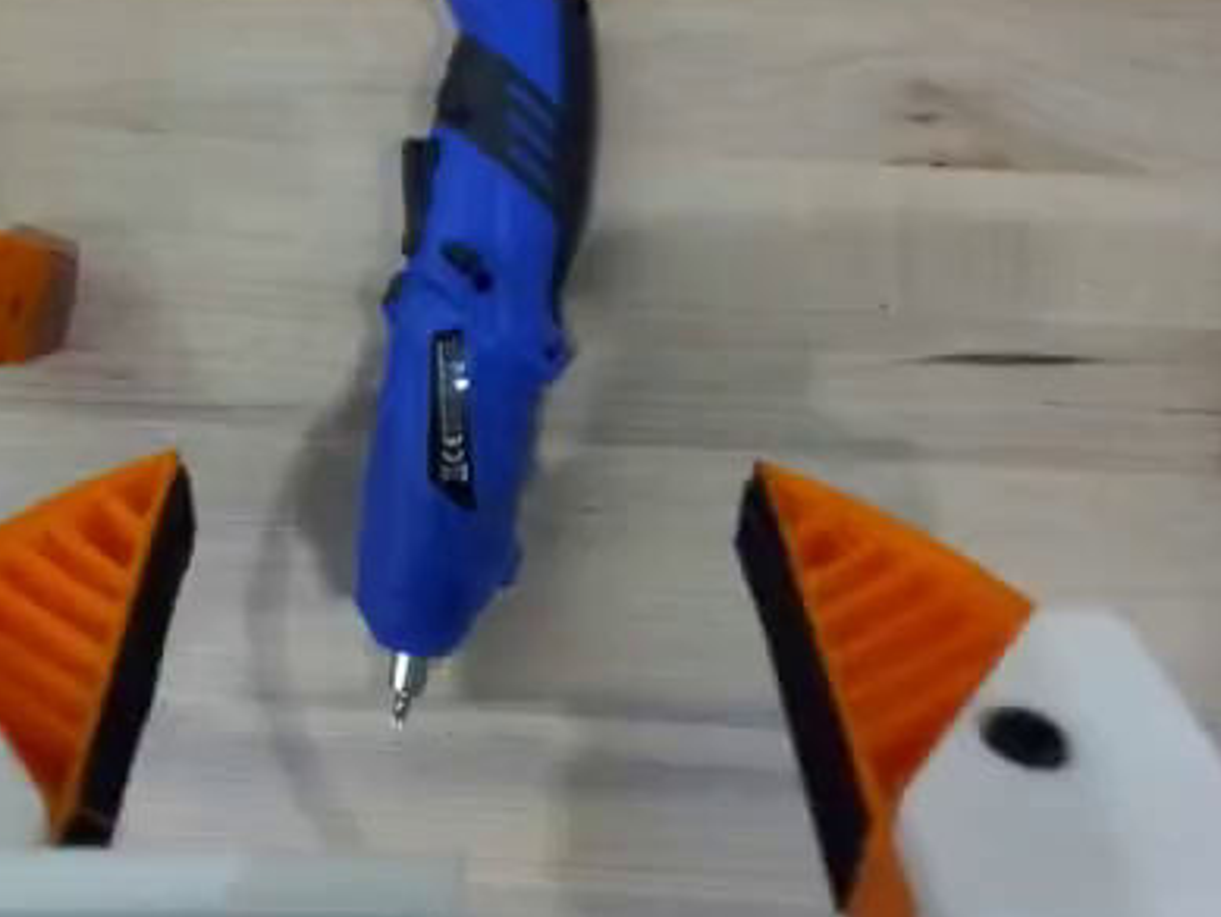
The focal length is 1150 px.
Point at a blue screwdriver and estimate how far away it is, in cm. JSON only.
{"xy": [500, 171], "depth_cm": 32.3}
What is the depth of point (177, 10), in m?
0.360
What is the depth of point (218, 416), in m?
0.368
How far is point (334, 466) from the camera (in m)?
0.368
